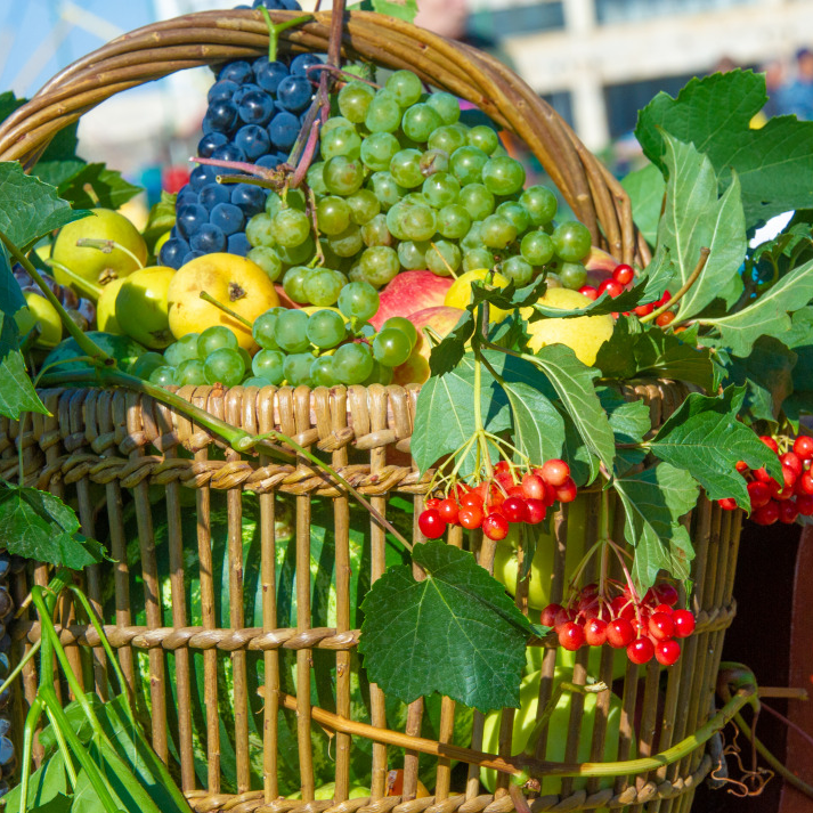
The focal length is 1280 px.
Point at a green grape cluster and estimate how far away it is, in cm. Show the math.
Position in the image: (411, 202)
Edges: (270, 200), (588, 233)
Size in pixels = √((588 − 270)² + (233 − 200)²) = 320 px
Actual size ≈ 19.7 cm
Distance from the camera = focal length × actual size ÷ size in pixels = 1280 × 19.7 ÷ 320 = 78.8 cm
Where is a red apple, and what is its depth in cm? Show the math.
Position in the image: (409, 294)
Edges: (370, 320), (452, 278)
Size in pixels = √((452 − 370)² + (320 − 278)²) = 92 px
Actual size ≈ 5.6 cm
Distance from the camera = focal length × actual size ÷ size in pixels = 1280 × 5.6 ÷ 92 = 77.9 cm
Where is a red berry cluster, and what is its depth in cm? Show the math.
Position in the image: (624, 622)
Edges: (541, 615), (693, 628)
Size in pixels = √((693 − 541)² + (628 − 615)²) = 153 px
Actual size ≈ 7.0 cm
Distance from the camera = focal length × actual size ÷ size in pixels = 1280 × 7.0 ÷ 153 = 58.6 cm
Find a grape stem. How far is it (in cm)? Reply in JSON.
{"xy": [55, 301], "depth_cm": 60.8}
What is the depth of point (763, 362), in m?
0.646
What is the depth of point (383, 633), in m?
0.581
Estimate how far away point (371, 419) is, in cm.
59.6
